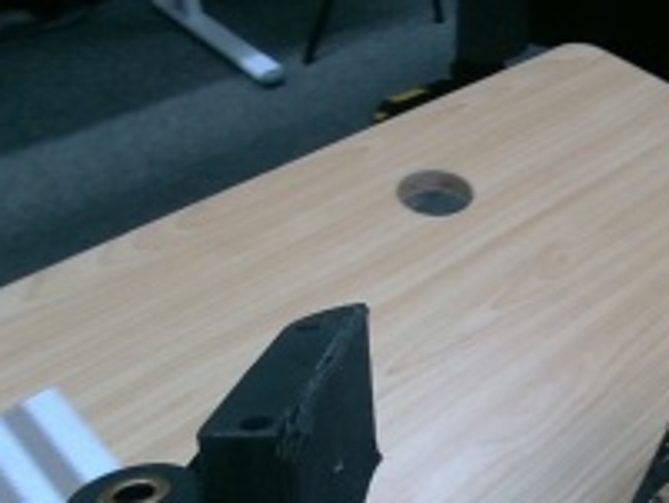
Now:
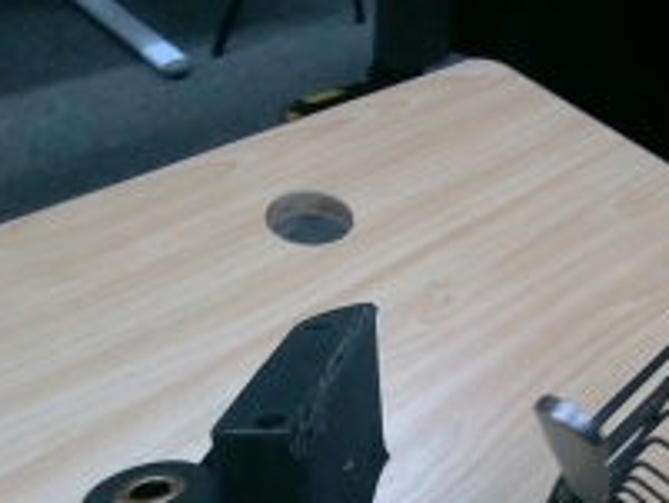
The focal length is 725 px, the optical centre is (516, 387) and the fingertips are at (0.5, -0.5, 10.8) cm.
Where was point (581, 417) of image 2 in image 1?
out of view
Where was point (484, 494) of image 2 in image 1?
[607, 422]
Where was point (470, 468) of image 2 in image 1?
[593, 400]
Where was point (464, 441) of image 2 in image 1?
[587, 378]
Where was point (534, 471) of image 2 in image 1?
[652, 401]
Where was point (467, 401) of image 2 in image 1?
[587, 345]
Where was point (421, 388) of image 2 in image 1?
[544, 335]
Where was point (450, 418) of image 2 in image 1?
[573, 359]
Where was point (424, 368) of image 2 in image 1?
[547, 317]
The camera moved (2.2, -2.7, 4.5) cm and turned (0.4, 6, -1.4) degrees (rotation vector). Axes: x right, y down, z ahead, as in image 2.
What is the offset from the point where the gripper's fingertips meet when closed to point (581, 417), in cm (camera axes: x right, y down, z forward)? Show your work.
In image 1: out of view, so can't triangulate
Estimated depth ≈ 11.8 cm
Right of the camera = (x - centre x) × depth / focal length = (581 - 516) × 11.8 / 725 = 1.1 cm
Down from the camera = (y - centre y) × depth / focal length = (417 - 387) × 11.8 / 725 = 0.5 cm
From the fingertips = (right, down, depth) - fingertips = (1.1, 0.5, 11.8) - (0.5, -0.5, 10.8) = (0.6, 1.0, 1.0) cm
Between the fingers? maybe
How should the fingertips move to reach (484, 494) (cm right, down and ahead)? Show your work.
In image 1: (607, 422)
Lens distortion: small
Corrected for the turn = (607, 422) rotated by (-0.4, -6, 1.4) degrees = (530, 428)
Disparity in y = 428 - 494 = -66 px
Pixels from centre = 428 - 387 = 41 px
Depth = (focal length × move down - pixels from centre × move ahead) / disparity = (725 × (-2.7) - 41 × 4.5) / (-66) = (-1957.5 - 184.5) / (-66) = -2142 / (-66) = 32.5 cm
Right of the camera = (x - centre x) × depth / focal length = (484 - 516) × 32.5 / 725 = -1.4 cm
Down from the camera = (y - centre y) × depth / focal length = (494 - 387) × 32.5 / 725 = 4.8 cm
From the fingertips = (right, down, depth) - fingertips = (-1.4, 4.8, 32.5) - (0.5, -0.5, 10.8) = (-1.9, 5.3, 21.7) cm
Between the fingers? no
